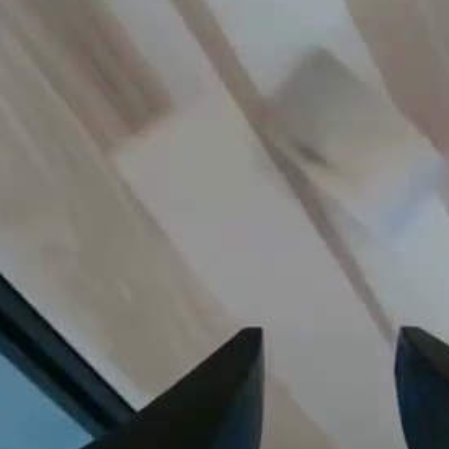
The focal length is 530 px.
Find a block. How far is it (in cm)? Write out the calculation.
Position in the image: (348, 134)
Edges: (315, 185), (388, 101)
Apparent size = sqrt((388 - 315)^2 + (185 - 101)^2) = 111 px
Actual size ≈ 3.7 cm
Distance = focal length * actual size / apparent size = 530 * 3.7 / 111 = 17.7 cm
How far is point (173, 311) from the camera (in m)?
0.19
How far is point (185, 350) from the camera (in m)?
0.20
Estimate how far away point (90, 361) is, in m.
0.20
